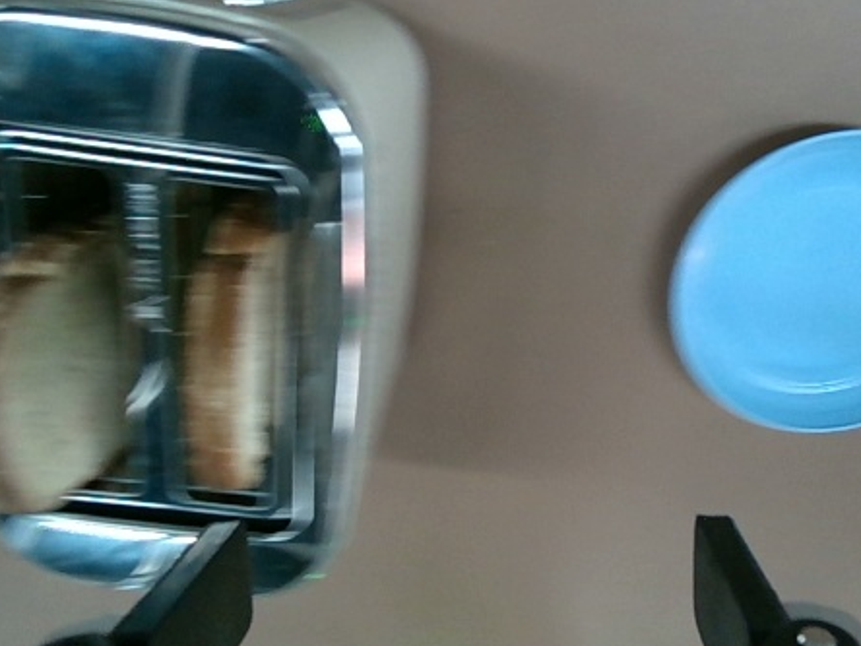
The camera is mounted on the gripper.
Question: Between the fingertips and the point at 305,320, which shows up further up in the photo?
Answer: In the photo, the point at 305,320 appears further up.

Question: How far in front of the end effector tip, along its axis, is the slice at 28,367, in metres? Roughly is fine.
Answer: Estimated 0.09 metres.

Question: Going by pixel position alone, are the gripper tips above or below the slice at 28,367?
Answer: In the 2D image, the gripper tips are below the slice at 28,367.

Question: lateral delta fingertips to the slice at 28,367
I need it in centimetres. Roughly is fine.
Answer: Maybe 16 centimetres to the left.

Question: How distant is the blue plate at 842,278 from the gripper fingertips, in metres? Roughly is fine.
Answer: roughly 0.37 metres

